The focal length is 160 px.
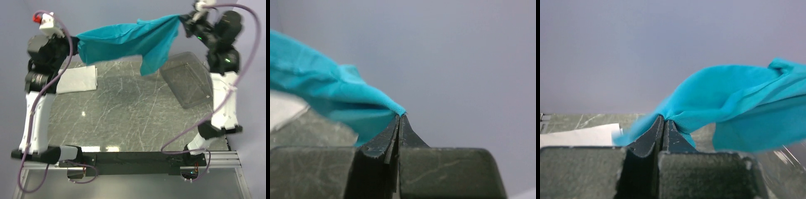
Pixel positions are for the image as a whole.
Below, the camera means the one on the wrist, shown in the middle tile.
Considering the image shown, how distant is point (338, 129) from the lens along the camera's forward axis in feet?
2.44

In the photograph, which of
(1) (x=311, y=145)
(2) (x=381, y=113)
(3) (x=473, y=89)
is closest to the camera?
(2) (x=381, y=113)

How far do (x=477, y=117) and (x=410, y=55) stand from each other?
279 mm

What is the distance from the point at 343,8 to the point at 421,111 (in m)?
0.44

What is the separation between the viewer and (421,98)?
0.56 meters

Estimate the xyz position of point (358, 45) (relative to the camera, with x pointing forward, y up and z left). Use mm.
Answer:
(583, 191, 170)

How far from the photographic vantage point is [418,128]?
2.040 feet

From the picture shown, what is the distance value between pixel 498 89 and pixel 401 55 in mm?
296

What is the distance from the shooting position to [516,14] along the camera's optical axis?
350 millimetres

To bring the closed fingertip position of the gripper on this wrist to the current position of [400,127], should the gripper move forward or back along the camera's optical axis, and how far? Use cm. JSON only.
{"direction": "back", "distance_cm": 3.8}

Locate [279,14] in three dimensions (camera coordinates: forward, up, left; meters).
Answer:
(0.716, 0.375, 0.559)

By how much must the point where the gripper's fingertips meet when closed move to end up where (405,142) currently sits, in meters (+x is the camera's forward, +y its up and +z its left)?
(-0.065, -0.004, -0.005)

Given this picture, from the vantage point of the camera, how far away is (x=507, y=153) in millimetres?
495

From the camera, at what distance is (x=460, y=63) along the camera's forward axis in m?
0.45

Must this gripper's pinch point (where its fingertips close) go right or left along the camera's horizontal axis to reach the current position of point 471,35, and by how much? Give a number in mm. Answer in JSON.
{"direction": "right", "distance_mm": 168}

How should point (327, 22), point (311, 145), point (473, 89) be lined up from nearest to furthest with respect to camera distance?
point (473, 89) → point (327, 22) → point (311, 145)

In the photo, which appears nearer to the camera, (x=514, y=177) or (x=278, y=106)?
(x=514, y=177)

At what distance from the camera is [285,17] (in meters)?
0.71

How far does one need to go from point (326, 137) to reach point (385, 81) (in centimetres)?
36.6

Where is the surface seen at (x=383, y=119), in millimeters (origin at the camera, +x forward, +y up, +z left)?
(173, -22, 24)

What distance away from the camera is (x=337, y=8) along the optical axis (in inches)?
21.83

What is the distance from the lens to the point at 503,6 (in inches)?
13.96

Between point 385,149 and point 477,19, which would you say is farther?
point 477,19

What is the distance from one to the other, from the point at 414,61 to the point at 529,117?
353mm

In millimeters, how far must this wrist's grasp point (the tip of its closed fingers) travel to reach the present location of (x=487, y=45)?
360

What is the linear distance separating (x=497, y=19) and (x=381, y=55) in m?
0.35

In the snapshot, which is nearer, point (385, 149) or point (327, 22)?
point (385, 149)
